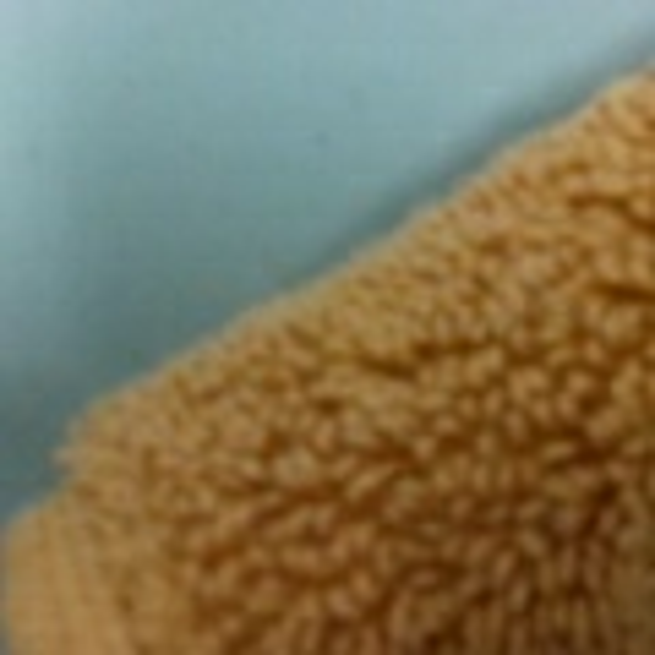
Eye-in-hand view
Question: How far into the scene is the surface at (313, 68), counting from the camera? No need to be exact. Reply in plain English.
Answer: I'd estimate 2in.

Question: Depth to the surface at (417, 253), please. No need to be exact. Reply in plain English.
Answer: It's about 2in away.

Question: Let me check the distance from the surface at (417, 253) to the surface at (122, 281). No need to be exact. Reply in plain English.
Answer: Roughly 1in.

